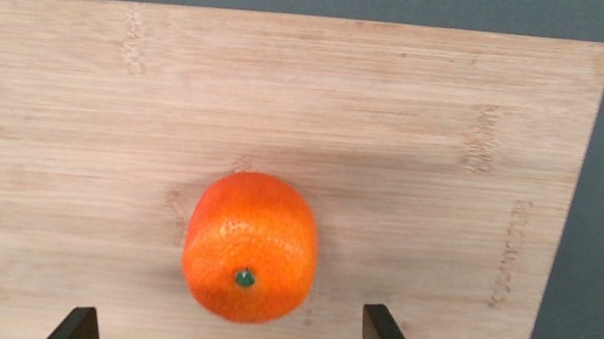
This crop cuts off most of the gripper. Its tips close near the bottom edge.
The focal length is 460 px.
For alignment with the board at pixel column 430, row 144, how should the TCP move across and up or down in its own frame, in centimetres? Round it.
right 10 cm and up 7 cm
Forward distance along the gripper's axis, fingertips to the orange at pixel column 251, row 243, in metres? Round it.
0.03 m
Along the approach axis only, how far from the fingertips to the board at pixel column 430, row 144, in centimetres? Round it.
8 cm
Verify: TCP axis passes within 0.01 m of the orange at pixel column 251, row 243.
no
